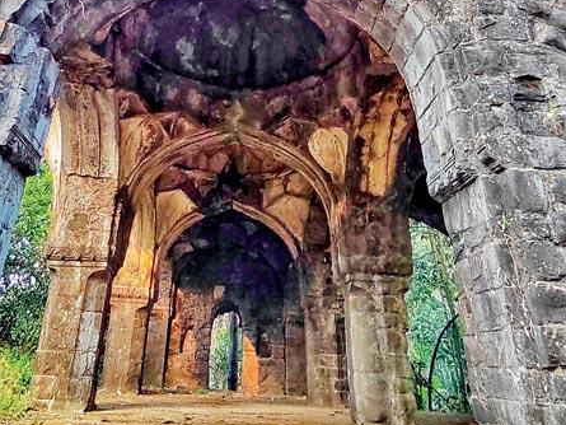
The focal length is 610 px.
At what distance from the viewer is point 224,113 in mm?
10883

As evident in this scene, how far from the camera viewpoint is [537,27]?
4413 millimetres

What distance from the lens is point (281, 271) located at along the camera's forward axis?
18312mm

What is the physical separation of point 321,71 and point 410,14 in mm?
5825

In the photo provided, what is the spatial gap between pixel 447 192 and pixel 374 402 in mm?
4903

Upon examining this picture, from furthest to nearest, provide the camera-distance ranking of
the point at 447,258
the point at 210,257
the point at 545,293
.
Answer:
the point at 210,257 > the point at 447,258 > the point at 545,293

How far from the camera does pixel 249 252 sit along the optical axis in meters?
18.5

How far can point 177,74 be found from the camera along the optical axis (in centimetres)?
1050

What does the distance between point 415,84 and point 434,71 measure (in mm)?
381

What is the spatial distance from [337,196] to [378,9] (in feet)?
18.4

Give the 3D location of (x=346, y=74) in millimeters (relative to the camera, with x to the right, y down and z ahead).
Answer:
(1055, -2280, 10027)

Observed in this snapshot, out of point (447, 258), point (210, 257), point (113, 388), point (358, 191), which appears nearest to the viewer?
point (358, 191)

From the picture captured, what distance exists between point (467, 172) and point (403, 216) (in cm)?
553

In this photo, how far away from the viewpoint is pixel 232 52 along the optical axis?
1033 cm

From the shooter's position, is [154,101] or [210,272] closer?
[154,101]

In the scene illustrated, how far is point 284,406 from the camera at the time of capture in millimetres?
13021

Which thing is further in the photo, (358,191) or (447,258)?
(447,258)

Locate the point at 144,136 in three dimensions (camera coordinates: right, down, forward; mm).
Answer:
(-2411, -1312, 10510)

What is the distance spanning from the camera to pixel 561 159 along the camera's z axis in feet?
13.4

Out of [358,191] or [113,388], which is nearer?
[358,191]

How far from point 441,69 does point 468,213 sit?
1033 mm

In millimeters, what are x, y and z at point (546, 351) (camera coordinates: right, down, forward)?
(1463, 754, 3709)

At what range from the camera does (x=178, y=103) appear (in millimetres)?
10610
